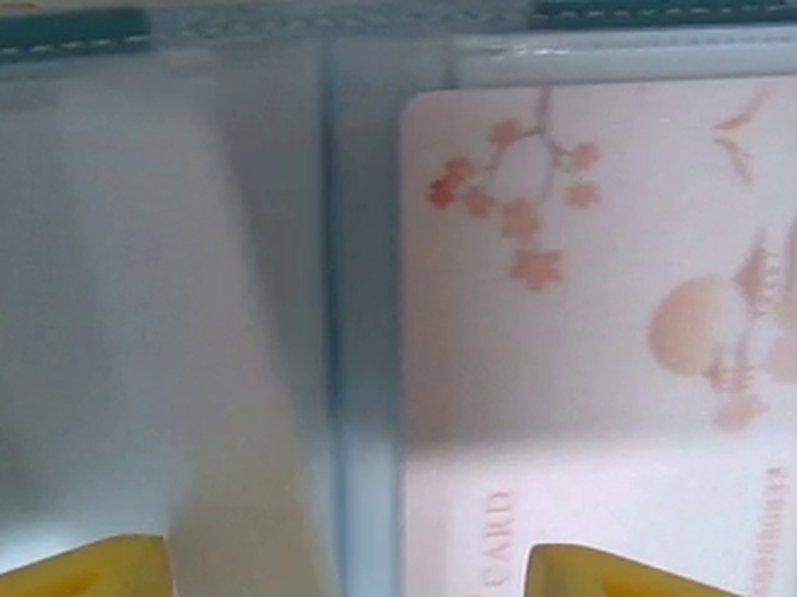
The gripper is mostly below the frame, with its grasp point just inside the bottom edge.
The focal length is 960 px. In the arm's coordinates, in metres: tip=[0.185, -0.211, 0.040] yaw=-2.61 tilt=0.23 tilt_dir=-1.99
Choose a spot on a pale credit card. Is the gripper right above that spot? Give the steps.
Pale credit card: pixel (627, 376)
Where the gripper would land: (311, 451)
Offset right in the image ≈ 0.037 m
Offset up in the image ≈ 0.011 m
Image right, in the arm's axes = (cos(yaw), sin(yaw)) = (cos(-2.61), sin(-2.61)) = (-0.862, -0.507)
Image up, in the arm's axes = (-sin(yaw), cos(yaw)) = (0.507, -0.862)
Move = offset right × image right + offset up × image up = 0.037 × (-0.862, -0.507) + 0.011 × (0.507, -0.862) = (-0.026, -0.028) m
Target = tip + move = (0.185, -0.211) + (-0.026, -0.028) = (0.159, -0.239) m
Distance to move = √((-0.026)² + (-0.028)²) = 0.038 m
Lined up (within 0.02 m)? 0.038 ≥ 0.02, so no
